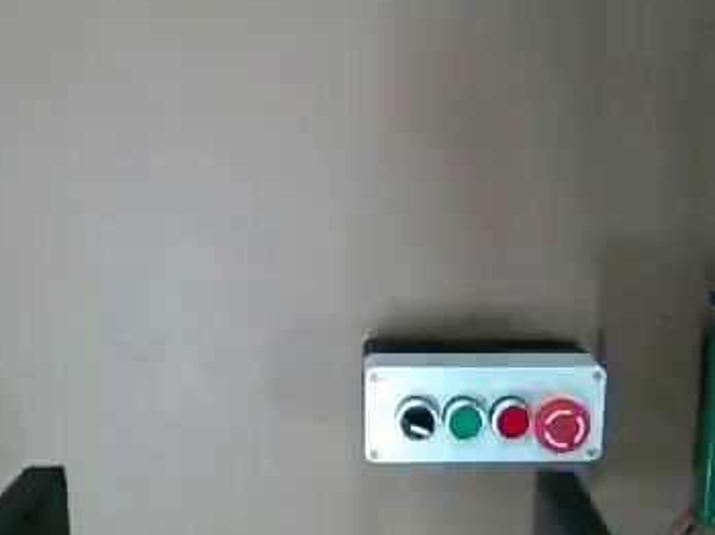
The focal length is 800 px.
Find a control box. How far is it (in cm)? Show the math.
Location: (483, 401)
Edge pixels: (364, 399), (603, 403)
Size in the image = sqrt((603 - 364)^2 + (403 - 399)^2) = 239 px
Real size ≈ 16.9 cm
Distance = focal length * real size / size in the image = 800 * 16.9 / 239 = 56.6 cm
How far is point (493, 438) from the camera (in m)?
0.556
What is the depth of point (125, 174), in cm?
60.0
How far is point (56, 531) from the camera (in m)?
0.142
